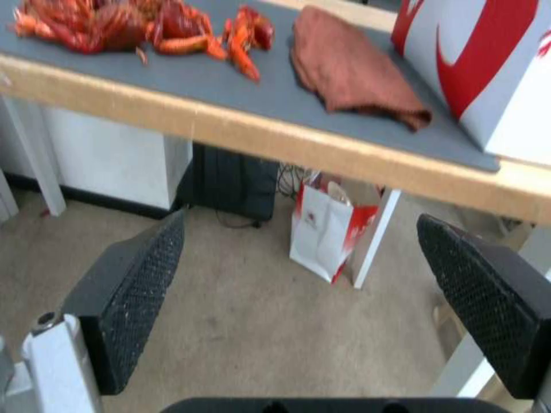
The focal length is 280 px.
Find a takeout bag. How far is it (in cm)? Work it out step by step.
Location: (328, 227)
Endpoints: (315, 272), (337, 200)
Size in the image = √((337 - 315)² + (272 - 200)²) = 75 px
True size ≈ 27.7 cm
Depth = focal length × true size / size in the image = 280 × 27.7 / 75 = 103.4 cm
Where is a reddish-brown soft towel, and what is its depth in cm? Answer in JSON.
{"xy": [337, 62], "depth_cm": 31.6}
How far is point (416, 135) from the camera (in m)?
0.26
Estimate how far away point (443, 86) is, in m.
0.32
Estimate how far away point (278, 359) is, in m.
0.97
